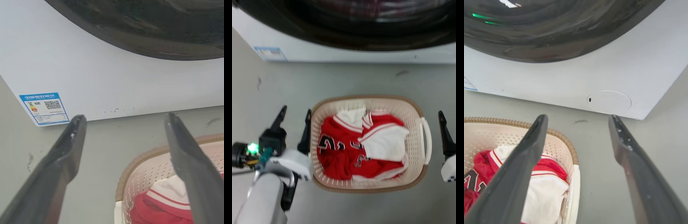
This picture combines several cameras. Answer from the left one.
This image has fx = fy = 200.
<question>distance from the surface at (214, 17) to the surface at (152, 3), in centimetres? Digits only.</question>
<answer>9.3</answer>
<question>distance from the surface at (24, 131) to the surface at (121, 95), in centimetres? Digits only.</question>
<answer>27.7</answer>
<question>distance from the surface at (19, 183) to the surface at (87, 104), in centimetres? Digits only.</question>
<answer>22.5</answer>
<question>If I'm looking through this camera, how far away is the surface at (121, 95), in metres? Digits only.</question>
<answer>0.419</answer>
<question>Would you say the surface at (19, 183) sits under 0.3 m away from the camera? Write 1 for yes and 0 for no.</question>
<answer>0</answer>
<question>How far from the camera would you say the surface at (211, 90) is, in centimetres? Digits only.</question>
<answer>44.3</answer>
